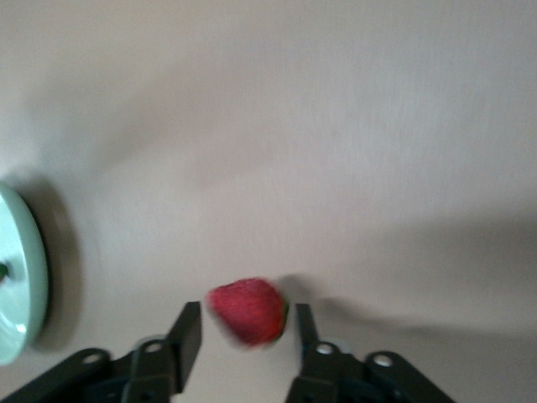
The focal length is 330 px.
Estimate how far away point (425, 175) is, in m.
0.151
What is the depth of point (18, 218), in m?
0.322
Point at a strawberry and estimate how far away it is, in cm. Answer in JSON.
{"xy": [248, 306], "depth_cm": 15.7}
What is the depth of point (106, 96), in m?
0.272
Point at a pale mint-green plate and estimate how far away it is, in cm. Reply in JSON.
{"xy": [13, 304], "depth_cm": 37.2}
